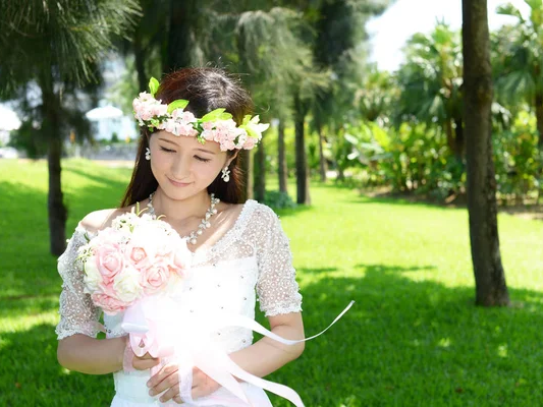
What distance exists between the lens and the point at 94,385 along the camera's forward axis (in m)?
4.53

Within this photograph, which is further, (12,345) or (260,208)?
(12,345)

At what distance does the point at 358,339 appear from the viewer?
5.64 metres

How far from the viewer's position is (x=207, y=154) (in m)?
2.05

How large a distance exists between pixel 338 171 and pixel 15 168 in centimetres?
1576

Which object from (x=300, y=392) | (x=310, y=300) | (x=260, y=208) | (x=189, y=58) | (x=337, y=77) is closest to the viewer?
(x=260, y=208)

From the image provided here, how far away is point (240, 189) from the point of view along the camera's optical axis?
2.31 meters

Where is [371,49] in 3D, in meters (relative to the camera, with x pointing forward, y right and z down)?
(19.39, 2.71, -4.18)

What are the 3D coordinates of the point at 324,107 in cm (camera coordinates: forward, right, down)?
(1845, 137, -248)

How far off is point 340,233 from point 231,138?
11.4 metres

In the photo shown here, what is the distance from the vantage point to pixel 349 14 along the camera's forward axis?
59.8 ft

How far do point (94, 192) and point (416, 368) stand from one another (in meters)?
17.1

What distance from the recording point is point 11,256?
32.6 feet

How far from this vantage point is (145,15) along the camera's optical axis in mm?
9201

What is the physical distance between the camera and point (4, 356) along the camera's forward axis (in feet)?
16.5

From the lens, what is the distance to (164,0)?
9148mm

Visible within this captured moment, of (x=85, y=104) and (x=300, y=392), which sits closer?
(x=300, y=392)

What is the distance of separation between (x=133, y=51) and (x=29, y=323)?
5.49 metres

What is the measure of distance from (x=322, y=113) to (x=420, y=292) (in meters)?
11.4

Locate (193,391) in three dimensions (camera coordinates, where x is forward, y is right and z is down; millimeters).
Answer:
(1859, -204, 489)

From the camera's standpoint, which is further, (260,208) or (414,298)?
(414,298)

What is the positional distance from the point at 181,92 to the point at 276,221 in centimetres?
47

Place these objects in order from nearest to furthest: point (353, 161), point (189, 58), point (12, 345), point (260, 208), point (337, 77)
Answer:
point (260, 208), point (12, 345), point (189, 58), point (337, 77), point (353, 161)
